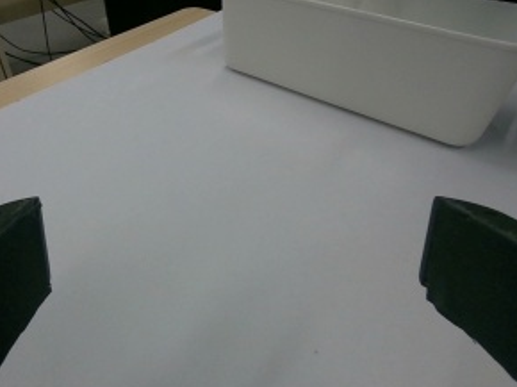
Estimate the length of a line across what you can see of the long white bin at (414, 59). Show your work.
Actual span: about 25.8 cm
Edge pixels: (224, 31), (516, 79)
Span in pixels = sqrt((516 - 224)^2 + (79 - 31)^2) = 296 px
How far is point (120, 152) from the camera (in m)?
0.33
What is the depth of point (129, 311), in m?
0.22
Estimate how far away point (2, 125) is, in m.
0.36
